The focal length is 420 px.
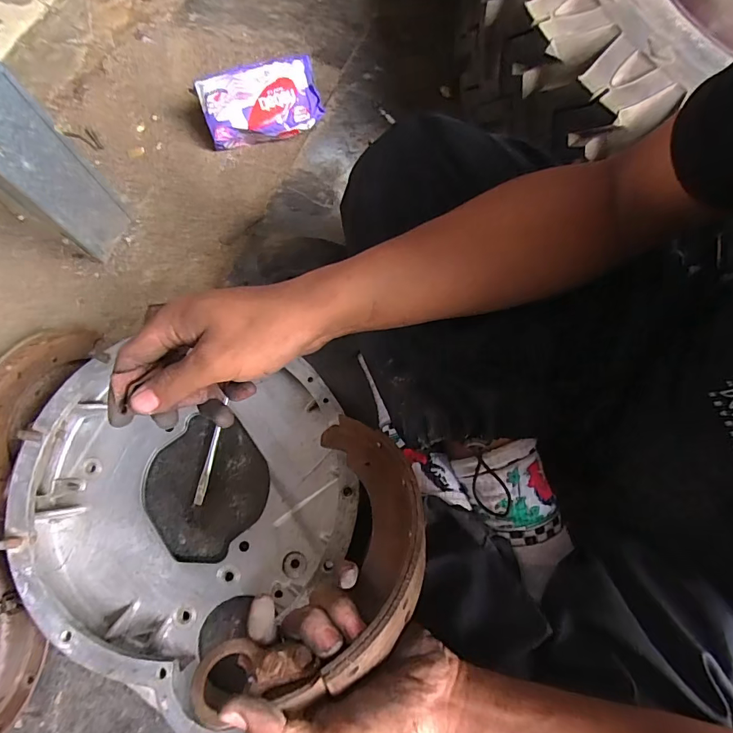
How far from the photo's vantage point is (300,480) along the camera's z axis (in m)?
0.490

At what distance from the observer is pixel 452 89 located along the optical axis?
2.039ft

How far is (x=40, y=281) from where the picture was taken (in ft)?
1.828

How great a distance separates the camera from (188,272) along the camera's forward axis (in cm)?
56.7

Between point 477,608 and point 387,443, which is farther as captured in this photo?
point 387,443

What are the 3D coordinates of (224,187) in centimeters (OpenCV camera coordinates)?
(-20.4, -25.7, 60.8)

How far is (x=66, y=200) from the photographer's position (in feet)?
1.546

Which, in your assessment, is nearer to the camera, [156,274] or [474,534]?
[474,534]

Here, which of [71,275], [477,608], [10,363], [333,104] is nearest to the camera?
[477,608]

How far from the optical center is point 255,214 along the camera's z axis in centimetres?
59.4

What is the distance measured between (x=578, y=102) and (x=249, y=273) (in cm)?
42.7

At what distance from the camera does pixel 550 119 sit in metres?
0.436

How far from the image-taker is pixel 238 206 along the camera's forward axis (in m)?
0.603

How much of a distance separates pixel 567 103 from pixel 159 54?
615 millimetres

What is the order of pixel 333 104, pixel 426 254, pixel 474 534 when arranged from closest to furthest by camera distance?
pixel 426 254 → pixel 474 534 → pixel 333 104

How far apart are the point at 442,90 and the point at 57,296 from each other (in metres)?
0.619

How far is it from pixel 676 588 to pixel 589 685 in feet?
0.356

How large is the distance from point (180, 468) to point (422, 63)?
694mm

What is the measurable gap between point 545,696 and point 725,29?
0.698 meters

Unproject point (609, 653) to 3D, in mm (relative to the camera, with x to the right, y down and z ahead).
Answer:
(174, 206, 303)

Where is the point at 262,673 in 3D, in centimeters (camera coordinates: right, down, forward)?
(-6.1, 18.0, 24.9)

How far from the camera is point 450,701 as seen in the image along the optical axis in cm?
24.7

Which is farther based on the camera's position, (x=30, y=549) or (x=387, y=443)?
(x=30, y=549)
